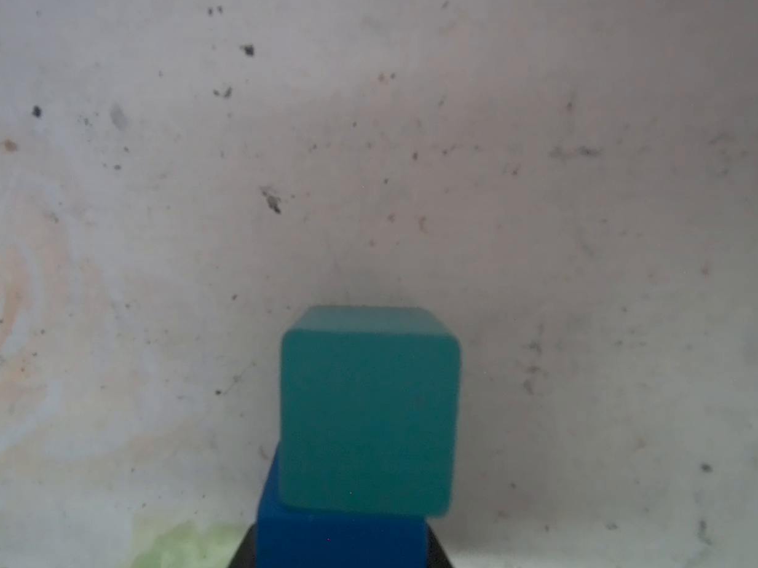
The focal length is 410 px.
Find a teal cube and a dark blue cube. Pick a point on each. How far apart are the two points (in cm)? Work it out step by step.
Teal cube: at (369, 363), depth: about 6.7 cm
Dark blue cube: at (340, 566), depth: about 7.2 cm
Difference in the image plane: about 3.4 cm
Depth difference = 7.2 - 6.7 = 0.5 cm
Total distance = sqrt(difference in the image plane^2 + depth difference^2) = sqrt(3.4^2 + 0.5^2) = 3.4 cm
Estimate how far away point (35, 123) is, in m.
0.096
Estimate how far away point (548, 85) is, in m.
0.088
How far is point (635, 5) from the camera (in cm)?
8.5
